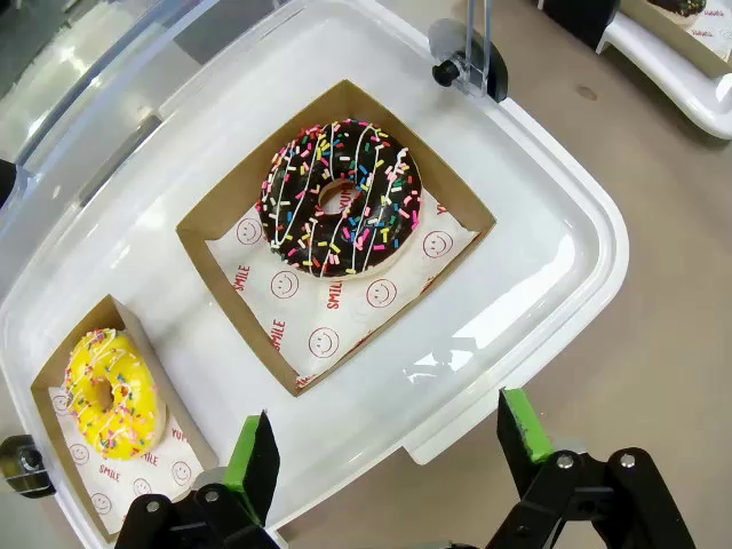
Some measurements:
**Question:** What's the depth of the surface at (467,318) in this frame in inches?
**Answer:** 9.1 inches

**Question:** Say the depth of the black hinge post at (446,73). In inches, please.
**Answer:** 8.2 inches

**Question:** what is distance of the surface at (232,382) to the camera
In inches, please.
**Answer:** 9.9 inches

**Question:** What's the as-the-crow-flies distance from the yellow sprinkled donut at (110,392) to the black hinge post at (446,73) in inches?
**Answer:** 11.9 inches

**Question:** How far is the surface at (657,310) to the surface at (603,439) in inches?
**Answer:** 3.5 inches

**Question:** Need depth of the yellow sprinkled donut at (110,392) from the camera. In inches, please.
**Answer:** 9.8 inches

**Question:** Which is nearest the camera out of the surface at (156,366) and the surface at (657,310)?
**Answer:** The surface at (657,310)

